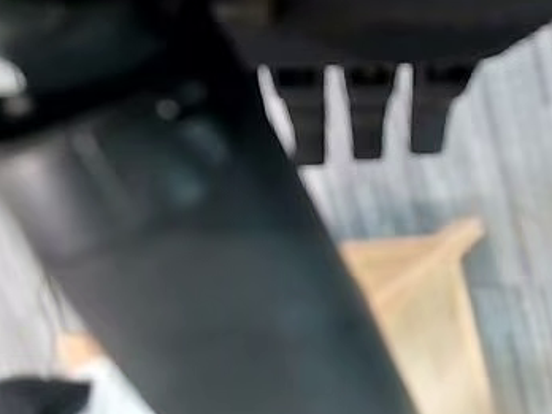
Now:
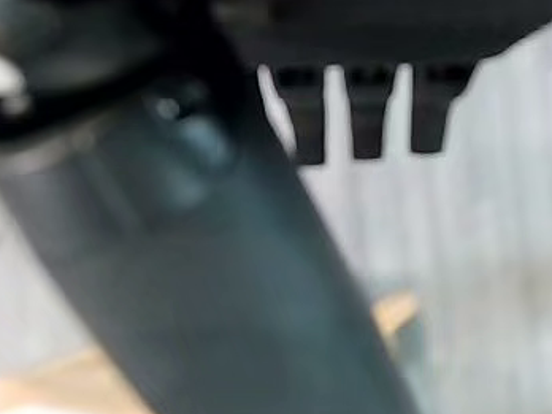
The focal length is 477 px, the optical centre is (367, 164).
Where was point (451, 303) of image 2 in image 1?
[523, 220]
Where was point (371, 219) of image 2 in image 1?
hidden
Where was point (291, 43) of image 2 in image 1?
on the gripper
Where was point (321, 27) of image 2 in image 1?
on the gripper
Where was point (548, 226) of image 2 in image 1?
out of view
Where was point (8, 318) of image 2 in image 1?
hidden
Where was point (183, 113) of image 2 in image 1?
on the gripper
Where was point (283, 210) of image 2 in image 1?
on the gripper
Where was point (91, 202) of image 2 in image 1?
on the gripper
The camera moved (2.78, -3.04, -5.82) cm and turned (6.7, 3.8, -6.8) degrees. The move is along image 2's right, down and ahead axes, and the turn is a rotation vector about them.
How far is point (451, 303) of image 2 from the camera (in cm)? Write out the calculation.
Same point in image 1: (523, 220)
Lens distortion: small
With the camera's turn undone = (523, 220) rotated by (-6.7, -3.8, 6.8) degrees = (481, 292)
Disparity in x = 481 - 451 = 30 px
Pixels from centre = 481 - 367 = 114 px
Depth = (focal length * move right - pixels from centre * move ahead) / disparity = (477 * 2.78 - 114 * (-5.82)) / 30 = (1326.06 - (-663.48)) / 30 = 1989.54 / 30 = 66.3 cm
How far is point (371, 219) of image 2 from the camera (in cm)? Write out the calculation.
Same point in image 1: hidden, so can't triangulate
Estimated depth: about 71.8 cm
